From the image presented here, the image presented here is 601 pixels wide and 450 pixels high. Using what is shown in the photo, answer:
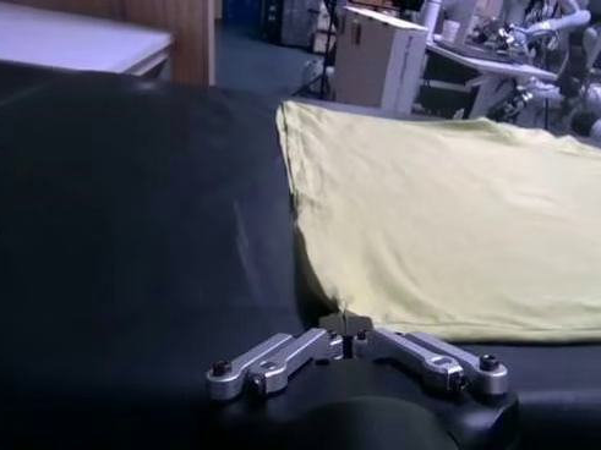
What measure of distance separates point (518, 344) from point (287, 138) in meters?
0.366

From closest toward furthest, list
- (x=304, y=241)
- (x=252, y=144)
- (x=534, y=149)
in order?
1. (x=304, y=241)
2. (x=252, y=144)
3. (x=534, y=149)

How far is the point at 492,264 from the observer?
0.335 m

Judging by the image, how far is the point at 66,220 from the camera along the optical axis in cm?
32.6

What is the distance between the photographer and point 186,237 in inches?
12.73

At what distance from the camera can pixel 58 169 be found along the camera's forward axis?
0.394 meters

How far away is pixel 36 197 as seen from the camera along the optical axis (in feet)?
1.143

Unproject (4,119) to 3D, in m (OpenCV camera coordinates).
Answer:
(-0.336, -0.120, 0.478)

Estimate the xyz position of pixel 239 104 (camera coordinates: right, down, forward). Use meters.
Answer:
(-0.093, -0.186, 0.629)

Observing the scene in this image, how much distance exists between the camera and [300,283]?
293mm

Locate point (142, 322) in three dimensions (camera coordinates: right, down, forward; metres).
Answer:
(-0.093, 0.057, 0.243)

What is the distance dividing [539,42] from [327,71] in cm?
170.8

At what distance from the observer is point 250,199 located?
0.386 meters

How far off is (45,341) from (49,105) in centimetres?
41.6

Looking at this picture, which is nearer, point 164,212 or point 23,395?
point 23,395

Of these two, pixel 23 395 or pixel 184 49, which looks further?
pixel 184 49

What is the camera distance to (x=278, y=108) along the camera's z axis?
63.2cm

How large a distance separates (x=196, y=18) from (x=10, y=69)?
594 millimetres

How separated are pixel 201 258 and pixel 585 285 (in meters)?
0.320

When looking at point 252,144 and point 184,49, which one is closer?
point 252,144

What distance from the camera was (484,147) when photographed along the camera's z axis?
0.599 metres

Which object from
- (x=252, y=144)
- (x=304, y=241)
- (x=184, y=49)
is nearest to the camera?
(x=304, y=241)

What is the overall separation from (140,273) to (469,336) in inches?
8.87
